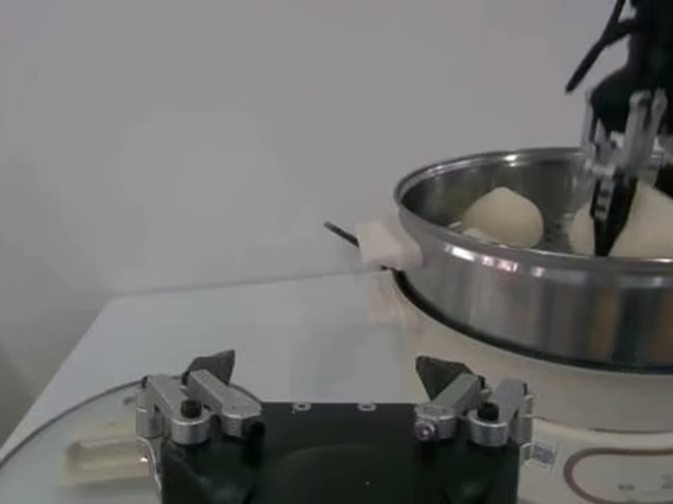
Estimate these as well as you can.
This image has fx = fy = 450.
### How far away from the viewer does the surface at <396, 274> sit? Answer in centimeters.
The camera sees the surface at <396, 274> at a depth of 37.8 centimeters.

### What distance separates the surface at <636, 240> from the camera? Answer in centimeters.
Seen from the camera, the surface at <636, 240> lies at a depth of 29.3 centimeters.

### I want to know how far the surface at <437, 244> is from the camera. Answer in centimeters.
Looking through the camera, the surface at <437, 244> is about 30.3 centimeters away.

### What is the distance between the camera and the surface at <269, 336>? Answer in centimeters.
Looking through the camera, the surface at <269, 336> is about 56.9 centimeters away.

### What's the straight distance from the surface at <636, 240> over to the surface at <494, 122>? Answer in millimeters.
A string stretched from the surface at <636, 240> to the surface at <494, 122> would measure 399 millimeters.

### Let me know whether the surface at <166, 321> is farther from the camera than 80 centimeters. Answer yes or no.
no

